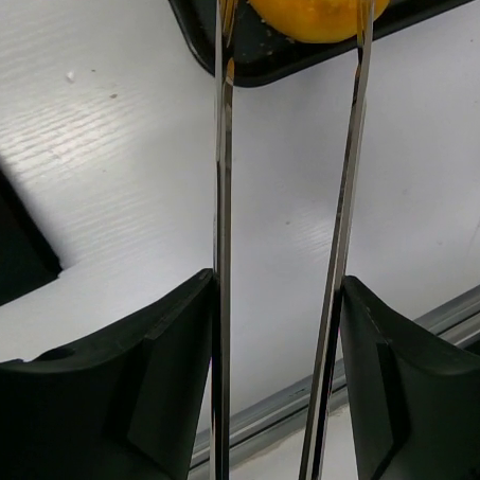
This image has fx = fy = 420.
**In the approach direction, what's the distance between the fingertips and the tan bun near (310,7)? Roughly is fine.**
17cm from the fingertips.

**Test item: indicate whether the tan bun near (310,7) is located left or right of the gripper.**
Right, as far as I can tell.

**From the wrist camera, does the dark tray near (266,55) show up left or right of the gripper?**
Confirmed: left.

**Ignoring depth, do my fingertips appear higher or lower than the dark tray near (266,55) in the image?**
The fingertips are lower in the image.

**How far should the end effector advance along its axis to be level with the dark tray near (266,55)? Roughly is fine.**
The dark tray near (266,55) is 18cm ahead.

